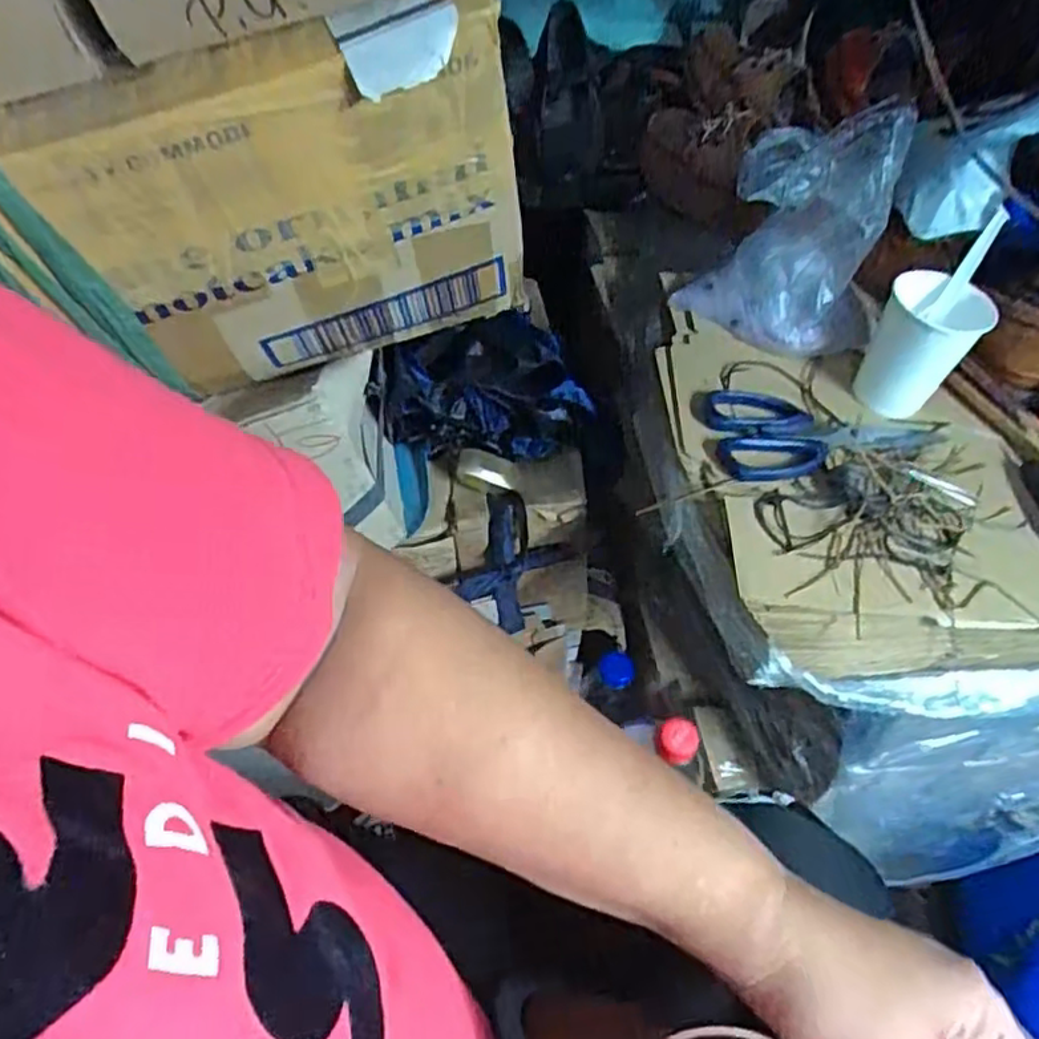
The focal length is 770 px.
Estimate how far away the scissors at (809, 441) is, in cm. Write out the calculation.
Edges: (691, 404), (936, 440)
True size across the line of sight ≈ 17.5 cm
Apparent size = √((936 − 691)² + (440 − 404)²) = 248 px
Depth = focal length × true size / apparent size = 770 × 17.5 / 248 = 54.3 cm
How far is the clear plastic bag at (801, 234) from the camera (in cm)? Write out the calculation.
Edges: (866, 109), (810, 357)
True size across the line of sight ≈ 18.9 cm
Apparent size = √((866 − 810)² + (357 − 109)²) = 254 px
Depth = focal length × true size / apparent size = 770 × 18.9 / 254 = 57.3 cm
